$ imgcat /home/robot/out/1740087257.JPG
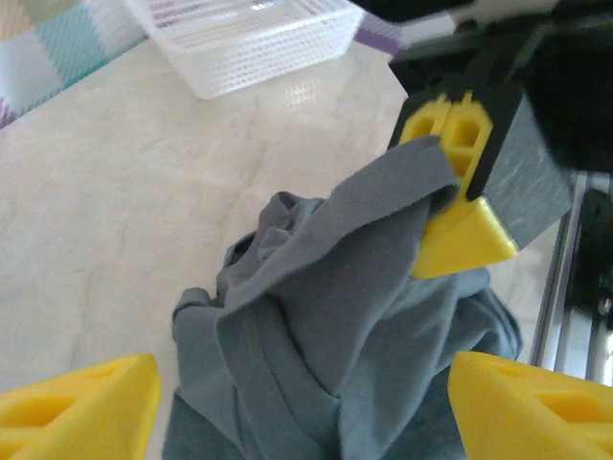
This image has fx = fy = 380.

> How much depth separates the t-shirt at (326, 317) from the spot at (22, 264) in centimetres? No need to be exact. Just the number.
24
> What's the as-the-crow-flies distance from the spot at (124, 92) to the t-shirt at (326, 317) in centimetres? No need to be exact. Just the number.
55
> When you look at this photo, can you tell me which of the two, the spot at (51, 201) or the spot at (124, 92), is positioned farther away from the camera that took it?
spot at (124, 92)
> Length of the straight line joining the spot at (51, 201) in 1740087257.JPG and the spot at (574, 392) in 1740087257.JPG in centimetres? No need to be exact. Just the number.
51
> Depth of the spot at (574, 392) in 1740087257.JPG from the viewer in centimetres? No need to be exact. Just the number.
7
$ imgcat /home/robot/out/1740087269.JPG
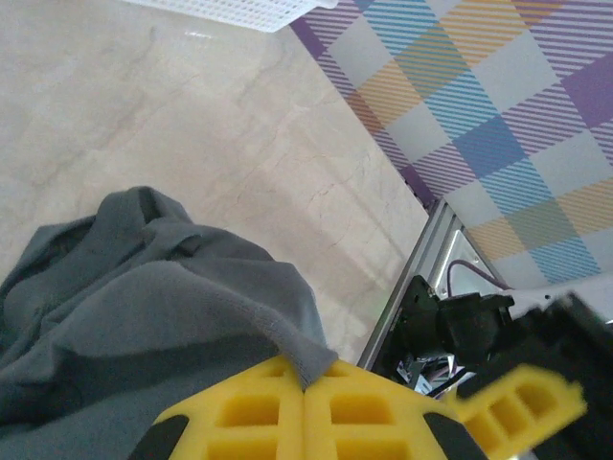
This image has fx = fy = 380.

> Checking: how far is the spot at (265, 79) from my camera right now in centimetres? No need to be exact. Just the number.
52
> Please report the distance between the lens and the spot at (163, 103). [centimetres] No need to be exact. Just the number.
41
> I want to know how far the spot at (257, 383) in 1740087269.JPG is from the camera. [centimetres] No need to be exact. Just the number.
7
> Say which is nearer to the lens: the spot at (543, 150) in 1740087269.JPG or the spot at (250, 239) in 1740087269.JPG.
spot at (250, 239) in 1740087269.JPG
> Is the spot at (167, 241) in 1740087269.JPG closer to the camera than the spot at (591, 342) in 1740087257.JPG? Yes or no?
yes
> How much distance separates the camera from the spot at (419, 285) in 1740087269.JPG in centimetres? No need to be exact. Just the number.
57
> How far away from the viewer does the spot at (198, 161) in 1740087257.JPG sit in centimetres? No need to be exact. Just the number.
49
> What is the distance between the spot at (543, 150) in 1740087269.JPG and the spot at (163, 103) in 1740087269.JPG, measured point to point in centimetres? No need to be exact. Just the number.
57
